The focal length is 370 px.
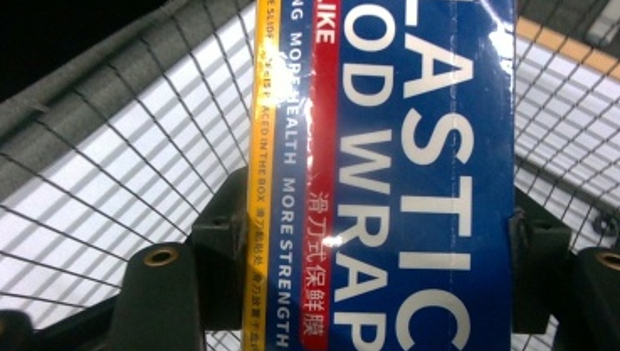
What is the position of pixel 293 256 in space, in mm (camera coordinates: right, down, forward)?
(-3, 14, 64)

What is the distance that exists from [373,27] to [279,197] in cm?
3.4

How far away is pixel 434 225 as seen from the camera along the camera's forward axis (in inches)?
2.44

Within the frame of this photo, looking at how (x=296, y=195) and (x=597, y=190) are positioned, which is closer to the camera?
(x=296, y=195)

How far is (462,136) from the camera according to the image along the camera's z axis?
62mm

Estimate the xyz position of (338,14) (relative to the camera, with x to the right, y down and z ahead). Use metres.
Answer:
(0.005, -0.028, 0.063)

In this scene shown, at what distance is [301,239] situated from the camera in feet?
0.209

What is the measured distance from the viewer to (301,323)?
6.3cm

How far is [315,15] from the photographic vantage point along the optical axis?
2.50 inches

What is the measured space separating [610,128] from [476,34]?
0.901 ft

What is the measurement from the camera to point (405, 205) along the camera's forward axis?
0.062m

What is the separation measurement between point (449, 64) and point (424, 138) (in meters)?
0.014

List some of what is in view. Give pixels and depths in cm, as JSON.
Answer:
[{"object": "box", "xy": [390, 175], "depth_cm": 6.3}]

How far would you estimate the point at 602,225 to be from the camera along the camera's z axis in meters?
0.229

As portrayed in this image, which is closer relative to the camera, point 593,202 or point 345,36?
point 345,36

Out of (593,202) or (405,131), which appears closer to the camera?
(405,131)

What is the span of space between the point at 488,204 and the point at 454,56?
0.026 meters

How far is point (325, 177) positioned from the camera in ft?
0.208
